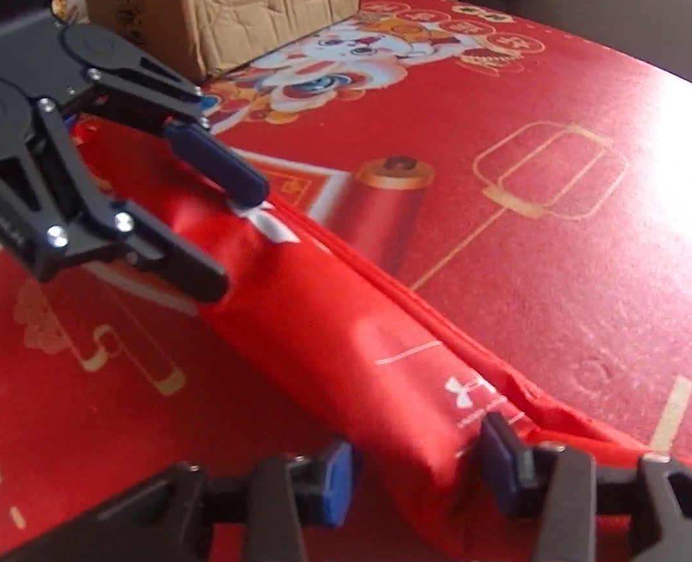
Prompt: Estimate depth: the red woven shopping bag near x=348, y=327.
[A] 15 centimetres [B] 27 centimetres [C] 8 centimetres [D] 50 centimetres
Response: [A] 15 centimetres

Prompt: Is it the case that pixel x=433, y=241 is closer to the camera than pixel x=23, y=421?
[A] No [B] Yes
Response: [A] No

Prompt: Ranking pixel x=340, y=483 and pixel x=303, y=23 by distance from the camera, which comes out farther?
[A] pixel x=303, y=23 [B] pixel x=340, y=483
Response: [A] pixel x=303, y=23

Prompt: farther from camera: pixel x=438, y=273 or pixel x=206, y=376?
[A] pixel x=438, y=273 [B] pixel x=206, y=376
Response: [A] pixel x=438, y=273

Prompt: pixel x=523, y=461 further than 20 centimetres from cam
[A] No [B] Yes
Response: [A] No

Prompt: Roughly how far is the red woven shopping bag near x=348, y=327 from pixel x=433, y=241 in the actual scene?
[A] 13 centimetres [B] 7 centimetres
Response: [A] 13 centimetres

